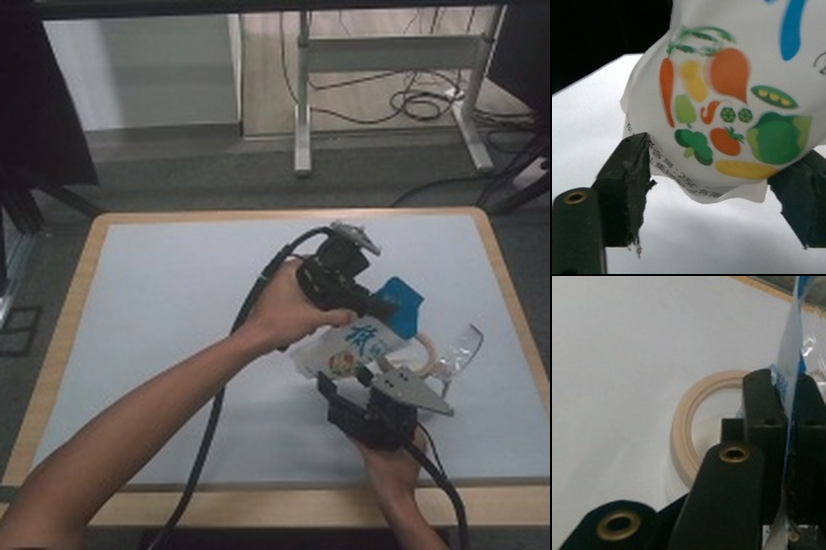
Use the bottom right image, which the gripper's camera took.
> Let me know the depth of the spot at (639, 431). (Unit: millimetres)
288 millimetres
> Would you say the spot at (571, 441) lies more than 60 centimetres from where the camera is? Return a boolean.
false
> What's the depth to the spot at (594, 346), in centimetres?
31.7 centimetres
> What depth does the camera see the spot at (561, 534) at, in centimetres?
25.2 centimetres
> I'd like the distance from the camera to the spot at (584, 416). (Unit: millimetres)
289 millimetres
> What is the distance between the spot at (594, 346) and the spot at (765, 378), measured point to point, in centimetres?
23.0 centimetres
